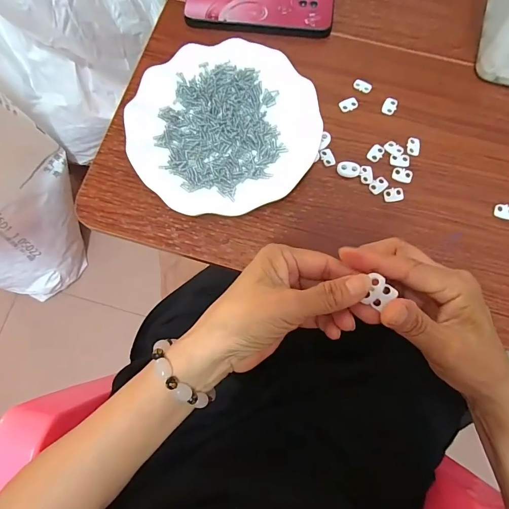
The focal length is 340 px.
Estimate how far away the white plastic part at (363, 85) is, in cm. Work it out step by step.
Edge pixels: (353, 83), (371, 90)
Physical size ≈ 2.1 cm
Size in pixels = √((371 - 353)² + (90 - 83)²) = 19 px
Distance from the camera = focal length · physical size / size in pixels = 340 · 2.1 / 19 = 37.6 cm
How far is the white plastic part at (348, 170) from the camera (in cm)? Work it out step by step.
Edge pixels: (336, 169), (360, 169)
Physical size ≈ 2.4 cm
Size in pixels = 360 - 336 = 24 px
Distance from the camera = focal length · physical size / size in pixels = 340 · 2.4 / 24 = 34.0 cm
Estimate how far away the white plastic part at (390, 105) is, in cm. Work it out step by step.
Edge pixels: (393, 98), (386, 115)
Physical size ≈ 1.9 cm
Size in pixels = √((393 - 386)² + (115 - 98)²) = 18 px
Distance from the camera = focal length · physical size / size in pixels = 340 · 1.9 / 18 = 35.9 cm
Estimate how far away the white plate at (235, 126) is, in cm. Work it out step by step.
Edge pixels: (124, 126), (323, 126)
Physical size ≈ 20.0 cm
Size in pixels = 323 - 124 = 199 px
Distance from the camera = focal length · physical size / size in pixels = 340 · 20.0 / 199 = 34.2 cm
